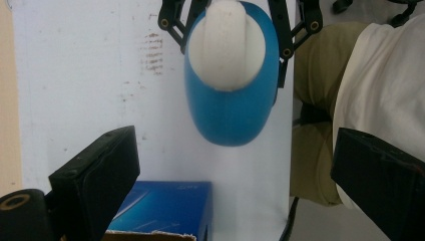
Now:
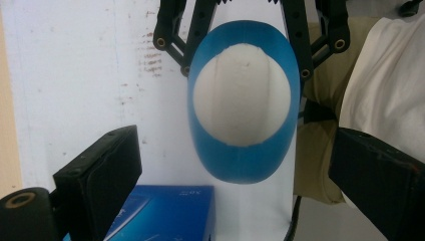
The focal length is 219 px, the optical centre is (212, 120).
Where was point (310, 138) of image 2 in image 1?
[306, 139]
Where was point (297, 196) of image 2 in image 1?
[294, 197]
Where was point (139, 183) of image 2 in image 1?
[138, 180]
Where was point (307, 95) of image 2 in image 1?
[302, 97]
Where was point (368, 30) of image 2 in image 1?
[358, 35]
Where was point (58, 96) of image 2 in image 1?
[62, 93]
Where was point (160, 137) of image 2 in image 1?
[160, 133]
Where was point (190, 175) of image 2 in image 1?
[189, 171]
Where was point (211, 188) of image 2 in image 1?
[209, 183]
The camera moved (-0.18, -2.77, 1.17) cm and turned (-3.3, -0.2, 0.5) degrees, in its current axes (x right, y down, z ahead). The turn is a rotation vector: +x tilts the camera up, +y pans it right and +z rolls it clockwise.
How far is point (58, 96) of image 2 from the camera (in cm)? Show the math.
In image 1: (62, 93)
Lens distortion: small
Corrected for the turn = (62, 93) rotated by (3.3, 0.2, -0.5) degrees = (62, 81)
Parallax in y = 81 - 96 = -15 px
Pixels from centre = 81 - 120 = -39 px
Depth = (focal length * move down - pixels from centre * move ahead) / parallax = (219 * (-2.77) - (-39) * 1.17) / (-15) = (-606.63 - (-45.63)) / (-15) = -561 / (-15) = 37.4 cm
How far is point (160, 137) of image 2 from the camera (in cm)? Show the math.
In image 1: (160, 133)
Lens distortion: small
Corrected for the turn = (160, 133) rotated by (3.3, 0.2, -0.5) degrees = (161, 121)
Parallax in y = 121 - 137 = -16 px
Pixels from centre = 121 - 120 = 1 px
Depth = (focal length * move down - pixels from centre * move ahead) / parallax = (219 * (-2.77) - 1 * 1.17) / (-16) = (-606.63 - 1.17) / (-16) = -607.8 / (-16) = 38.0 cm
